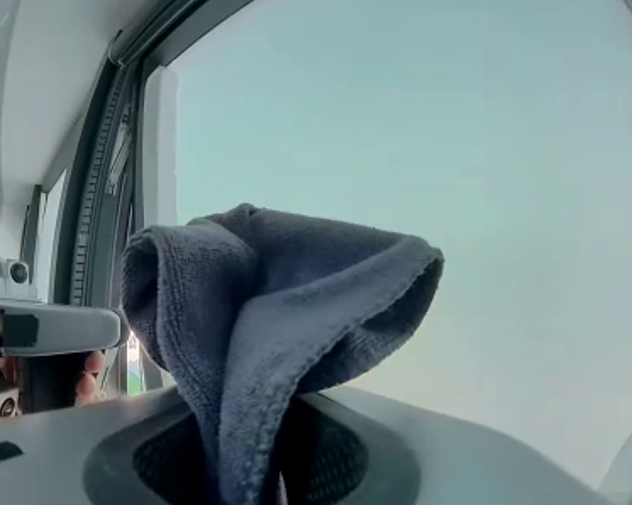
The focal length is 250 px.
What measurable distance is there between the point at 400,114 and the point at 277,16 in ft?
0.86

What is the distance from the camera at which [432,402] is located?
23.5cm

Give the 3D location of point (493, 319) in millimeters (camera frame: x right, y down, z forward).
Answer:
(163, 59, 214)

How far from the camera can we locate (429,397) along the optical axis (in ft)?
0.78

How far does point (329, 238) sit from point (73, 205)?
49.4 centimetres

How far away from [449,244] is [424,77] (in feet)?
0.56

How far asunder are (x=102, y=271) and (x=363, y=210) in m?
0.45

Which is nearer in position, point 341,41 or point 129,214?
point 341,41

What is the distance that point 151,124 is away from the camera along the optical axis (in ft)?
1.34

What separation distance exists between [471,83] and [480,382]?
0.28 metres

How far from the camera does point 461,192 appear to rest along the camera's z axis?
22.6 centimetres

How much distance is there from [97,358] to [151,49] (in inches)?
22.30

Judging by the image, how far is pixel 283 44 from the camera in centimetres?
30.3

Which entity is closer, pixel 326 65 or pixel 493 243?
pixel 493 243

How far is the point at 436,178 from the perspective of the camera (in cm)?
23.6

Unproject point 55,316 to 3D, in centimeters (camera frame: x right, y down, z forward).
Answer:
(-13.9, 3.6, 9.3)

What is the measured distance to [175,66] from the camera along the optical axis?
16.23 inches

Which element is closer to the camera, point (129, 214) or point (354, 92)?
point (354, 92)

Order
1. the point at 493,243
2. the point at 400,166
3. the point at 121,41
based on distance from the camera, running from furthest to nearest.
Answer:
the point at 121,41 → the point at 400,166 → the point at 493,243

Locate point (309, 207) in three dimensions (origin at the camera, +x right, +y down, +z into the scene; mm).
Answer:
(-7, -53, 299)

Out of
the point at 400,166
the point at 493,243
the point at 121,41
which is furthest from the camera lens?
the point at 121,41

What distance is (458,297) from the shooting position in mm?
229

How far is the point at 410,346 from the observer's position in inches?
9.76
